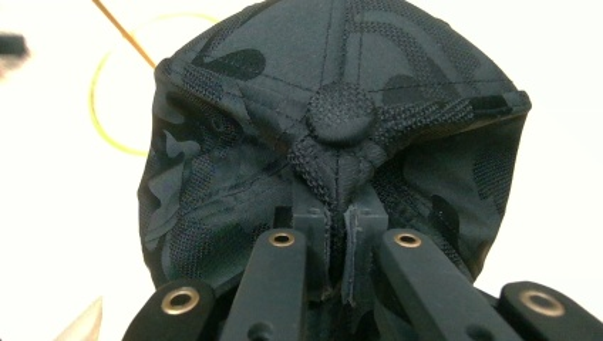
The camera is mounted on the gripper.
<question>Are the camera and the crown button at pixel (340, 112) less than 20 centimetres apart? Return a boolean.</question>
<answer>True</answer>
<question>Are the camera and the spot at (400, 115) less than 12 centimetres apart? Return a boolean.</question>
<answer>True</answer>
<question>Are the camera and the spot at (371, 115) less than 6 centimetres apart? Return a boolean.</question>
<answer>False</answer>
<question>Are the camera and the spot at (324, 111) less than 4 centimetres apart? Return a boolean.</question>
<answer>False</answer>
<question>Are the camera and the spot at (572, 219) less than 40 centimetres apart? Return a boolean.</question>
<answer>True</answer>
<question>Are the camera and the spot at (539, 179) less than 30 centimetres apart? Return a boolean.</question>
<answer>True</answer>
